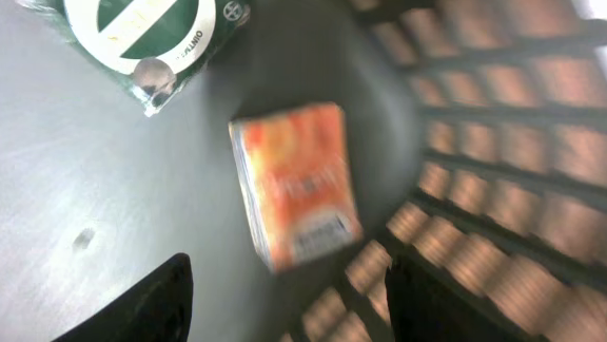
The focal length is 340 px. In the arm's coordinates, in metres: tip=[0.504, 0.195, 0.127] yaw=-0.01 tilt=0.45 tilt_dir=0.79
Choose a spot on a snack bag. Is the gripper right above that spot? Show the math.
Snack bag: pixel (290, 143)
Where the gripper would land: (227, 190)
Offset right in the picture ≈ 0.028 m
Offset up in the picture ≈ 0.027 m
Picture right, in the arm's axes = (cos(yaw), sin(yaw)) = (cos(-0.01), sin(-0.01)) = (1.000, -0.010)
Picture up, in the arm's axes = (-sin(yaw), cos(yaw)) = (0.010, 1.000)
Move = offset right · picture right + offset up · picture up = 0.028 · (1.000, -0.010) + 0.027 · (0.010, 1.000) = (0.028, 0.027) m
New position = tip + move = (0.504, 0.195) + (0.028, 0.027) = (0.532, 0.222) m
Length of the move = √(0.028² + 0.027²) = 0.039 m
Lined up (within 0.02 m)? 0.039 ≥ 0.02, so no
